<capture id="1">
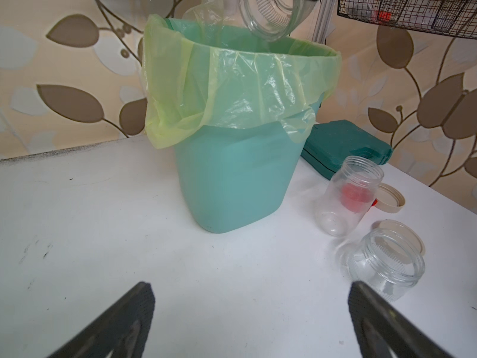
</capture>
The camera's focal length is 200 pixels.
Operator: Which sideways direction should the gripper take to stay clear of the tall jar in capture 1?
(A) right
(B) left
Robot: B
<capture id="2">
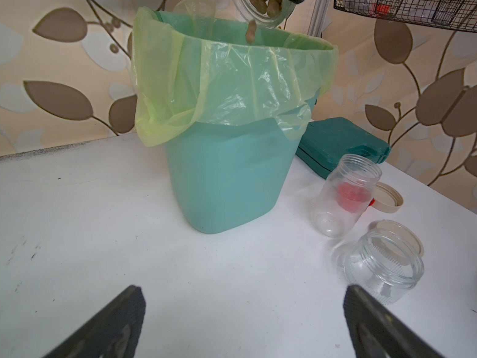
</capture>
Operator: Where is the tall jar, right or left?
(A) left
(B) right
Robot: B
